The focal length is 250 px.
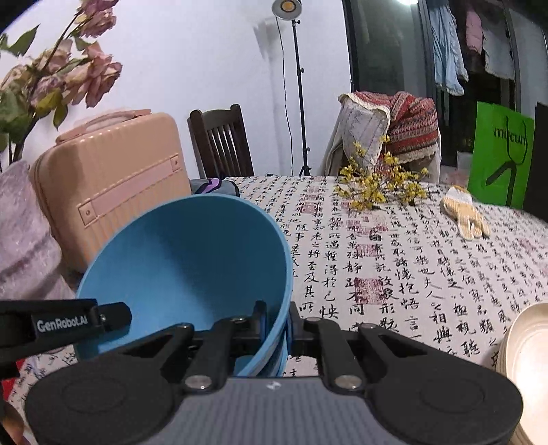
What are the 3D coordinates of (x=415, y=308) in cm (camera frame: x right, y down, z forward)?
(17.6, 7.7, 27.8)

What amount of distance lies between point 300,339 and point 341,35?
214.8 cm

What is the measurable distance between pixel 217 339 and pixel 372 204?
0.514 m

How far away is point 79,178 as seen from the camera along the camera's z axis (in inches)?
11.38

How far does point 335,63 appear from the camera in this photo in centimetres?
150.0

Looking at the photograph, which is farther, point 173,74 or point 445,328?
point 173,74

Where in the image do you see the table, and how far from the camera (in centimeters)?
(394,274), 33.8 centimeters

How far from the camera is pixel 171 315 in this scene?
0.190 metres

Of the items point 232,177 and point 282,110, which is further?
point 282,110

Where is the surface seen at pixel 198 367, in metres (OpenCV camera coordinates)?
(-0.022, 0.034, 0.064)

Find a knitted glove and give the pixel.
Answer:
(465, 213)

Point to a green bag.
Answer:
(500, 153)

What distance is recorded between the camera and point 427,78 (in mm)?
1443

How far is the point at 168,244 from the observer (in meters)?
0.190

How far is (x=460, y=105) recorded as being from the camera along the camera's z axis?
2.411 metres

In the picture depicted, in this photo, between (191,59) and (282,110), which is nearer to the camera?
(191,59)

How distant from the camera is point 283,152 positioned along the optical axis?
1.889 m

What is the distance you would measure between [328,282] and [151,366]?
29.9cm

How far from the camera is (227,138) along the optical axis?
1.067 meters

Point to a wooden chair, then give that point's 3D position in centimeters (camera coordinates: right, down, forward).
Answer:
[222,144], at (-22.5, -44.1, 101.8)

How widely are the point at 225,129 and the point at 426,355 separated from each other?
1.155 m
